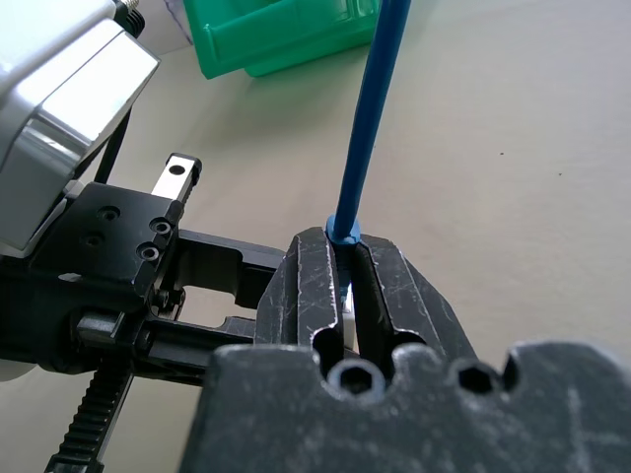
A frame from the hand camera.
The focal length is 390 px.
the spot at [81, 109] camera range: 0.072 m.
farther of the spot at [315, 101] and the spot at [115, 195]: The spot at [315, 101].
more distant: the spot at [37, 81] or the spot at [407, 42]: The spot at [407, 42].
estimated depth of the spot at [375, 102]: 0.072 m.
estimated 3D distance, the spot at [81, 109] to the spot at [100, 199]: 0.045 m.
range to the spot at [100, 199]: 0.112 m.
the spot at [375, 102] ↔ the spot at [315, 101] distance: 0.170 m.
